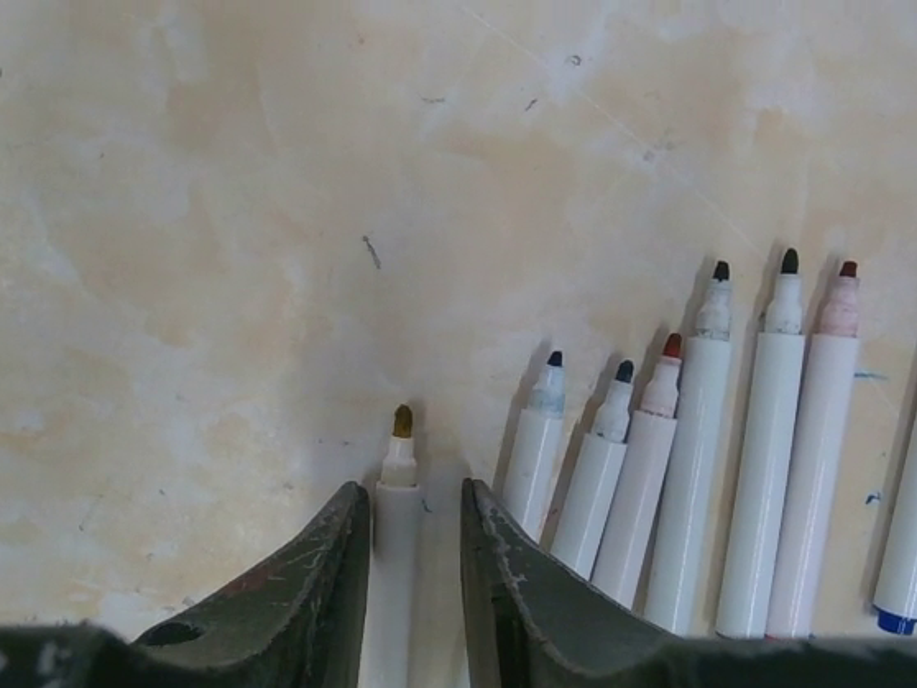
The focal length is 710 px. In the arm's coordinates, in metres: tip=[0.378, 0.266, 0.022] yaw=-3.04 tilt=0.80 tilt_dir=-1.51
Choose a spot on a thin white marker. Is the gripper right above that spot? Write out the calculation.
Thin white marker: at (750, 559)
Going straight down, the gripper lands at: (415, 494)
Error right in the image ≈ 0.071 m
Error up in the image ≈ -0.014 m
Image right, in the arm's axes = (cos(yaw), sin(yaw)) = (cos(-3.04), sin(-3.04)) = (-0.995, -0.101)
Image up, in the arm's axes = (-sin(yaw), cos(yaw)) = (0.101, -0.995)
Move = error right · image right + error up · image up = 0.071 · (-0.995, -0.101) + (-0.014) · (0.101, -0.995) = (-0.072, 0.007) m
Target = tip + move = (0.378, 0.266) + (-0.072, 0.007) = (0.306, 0.273) m
Length of the move = √((-0.072)² + 0.007²) = 0.072 m
Lined up (within 0.02 m)? 0.072 ≥ 0.02, so no
